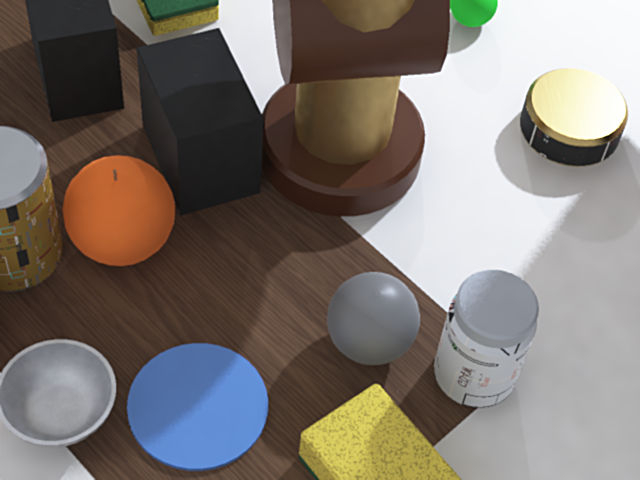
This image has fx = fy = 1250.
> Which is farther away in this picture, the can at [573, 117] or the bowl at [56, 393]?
The can
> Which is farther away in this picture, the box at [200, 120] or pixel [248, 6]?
Pixel [248, 6]
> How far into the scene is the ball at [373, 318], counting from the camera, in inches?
Approx. 34.0 inches
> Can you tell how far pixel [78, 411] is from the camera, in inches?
Approx. 34.4 inches
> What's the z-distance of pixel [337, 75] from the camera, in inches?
Approx. 34.5 inches
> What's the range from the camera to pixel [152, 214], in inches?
Approx. 35.5 inches
